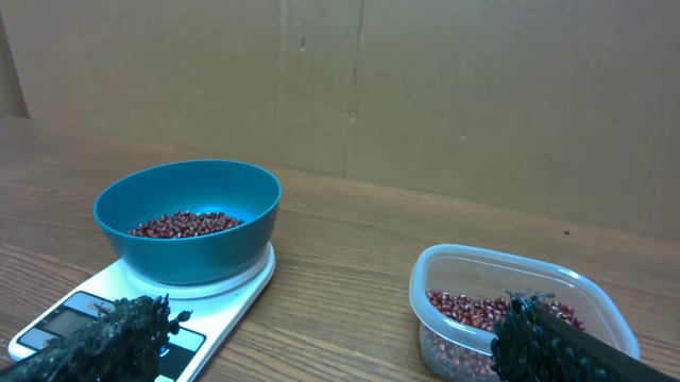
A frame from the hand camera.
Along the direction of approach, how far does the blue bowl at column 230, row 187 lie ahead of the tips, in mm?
Around 303 millimetres
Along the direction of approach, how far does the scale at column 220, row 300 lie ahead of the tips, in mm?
Around 173 millimetres
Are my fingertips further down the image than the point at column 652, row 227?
Yes
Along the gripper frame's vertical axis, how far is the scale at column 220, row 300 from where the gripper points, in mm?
Down 154 millimetres
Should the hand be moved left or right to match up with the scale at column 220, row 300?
Left
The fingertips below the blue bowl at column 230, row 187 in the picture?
Yes
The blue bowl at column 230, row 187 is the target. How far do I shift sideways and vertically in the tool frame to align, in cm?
Left 13.0 centimetres; down 9.8 centimetres
